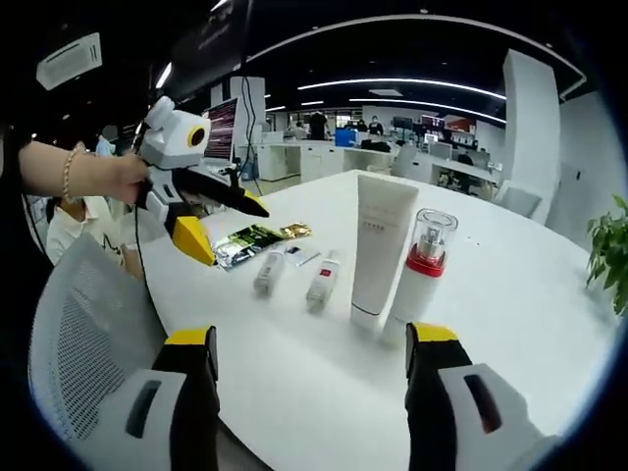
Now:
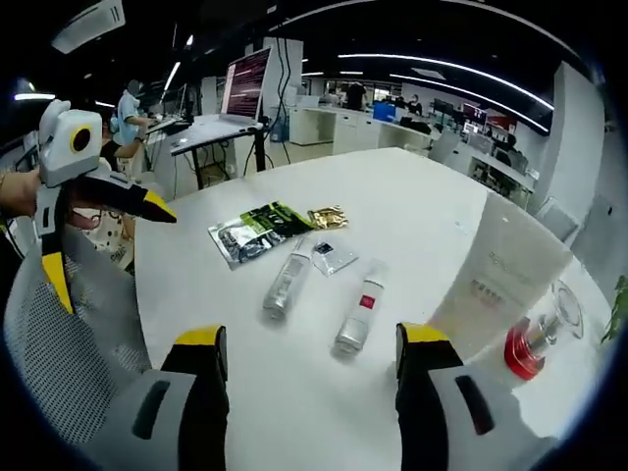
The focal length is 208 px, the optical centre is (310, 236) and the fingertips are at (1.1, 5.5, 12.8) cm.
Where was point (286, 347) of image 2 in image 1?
[269, 312]
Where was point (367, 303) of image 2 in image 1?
[325, 273]
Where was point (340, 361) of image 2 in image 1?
[312, 315]
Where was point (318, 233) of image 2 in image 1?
[288, 241]
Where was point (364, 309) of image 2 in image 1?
[323, 277]
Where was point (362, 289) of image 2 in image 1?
[322, 267]
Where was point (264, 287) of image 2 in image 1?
[251, 279]
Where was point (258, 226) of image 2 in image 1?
[243, 242]
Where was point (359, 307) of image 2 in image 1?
[319, 276]
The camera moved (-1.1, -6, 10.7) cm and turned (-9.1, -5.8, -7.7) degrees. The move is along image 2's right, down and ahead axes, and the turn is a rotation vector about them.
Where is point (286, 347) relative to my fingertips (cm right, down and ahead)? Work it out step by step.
Match in image 1: (269, 312)
Lens distortion: too large to triangulate
Depth ≈ 19.5 cm
Right of the camera ≈ -2.6 cm
Down from the camera ≈ 11.7 cm
Offset = (right, down, depth) - fingertips = (-2.6, 11.7, 19.5) - (1.1, 5.5, 12.8) = (-3.7, 6.2, 6.7) cm
If I closed now, would that point be between the fingertips? no
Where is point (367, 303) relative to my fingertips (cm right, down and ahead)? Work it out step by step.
Match in image 1: (325, 273)
Lens distortion: too large to triangulate
Depth ≈ 20.8 cm
Right of the camera ≈ 6.0 cm
Down from the camera ≈ 7.2 cm
Offset = (right, down, depth) - fingertips = (6.0, 7.2, 20.8) - (1.1, 5.5, 12.8) = (4.9, 1.7, 8.0) cm
If I closed now, would that point be between the fingertips? no
